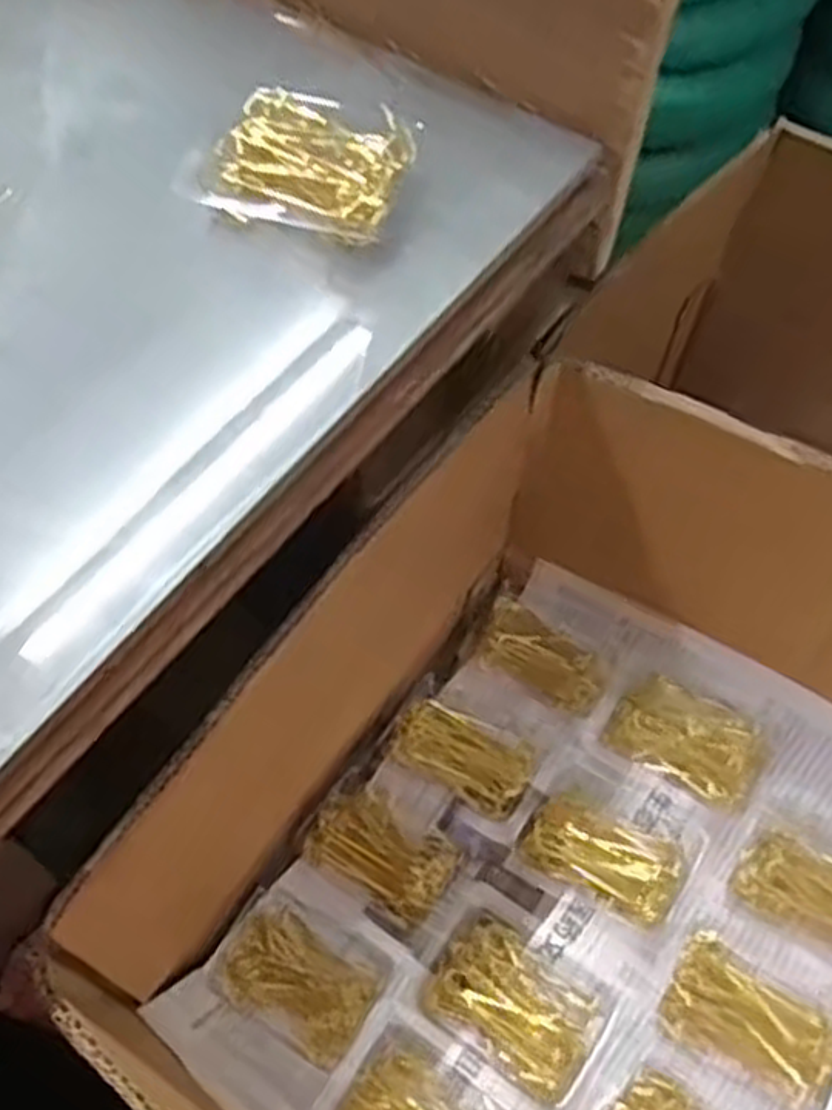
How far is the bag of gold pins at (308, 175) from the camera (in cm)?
40.7
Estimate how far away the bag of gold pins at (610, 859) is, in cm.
51.3
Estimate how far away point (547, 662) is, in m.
0.552
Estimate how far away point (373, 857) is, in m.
0.510
